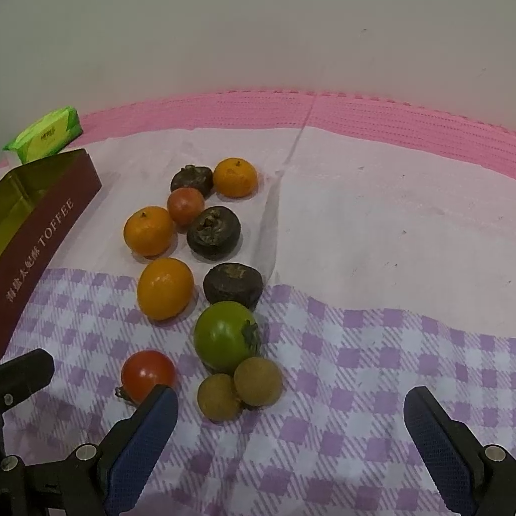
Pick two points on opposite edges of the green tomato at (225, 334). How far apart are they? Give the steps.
Real span: about 3.7 cm
Edge pixels: (198, 357), (252, 313)
Apparent span = sqrt((252 - 198)^2 + (357 - 313)^2) = 70 px
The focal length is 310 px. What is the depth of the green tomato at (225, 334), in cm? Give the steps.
Depth = focal length * real span / apparent span = 310 * 3.7 / 70 = 16.4 cm
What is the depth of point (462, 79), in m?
0.33
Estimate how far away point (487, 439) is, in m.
0.14
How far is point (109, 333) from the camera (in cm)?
18.3
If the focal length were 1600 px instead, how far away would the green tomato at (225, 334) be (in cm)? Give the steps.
Depth = focal length * real span / apparent span = 1600 * 3.7 / 70 = 84.6 cm
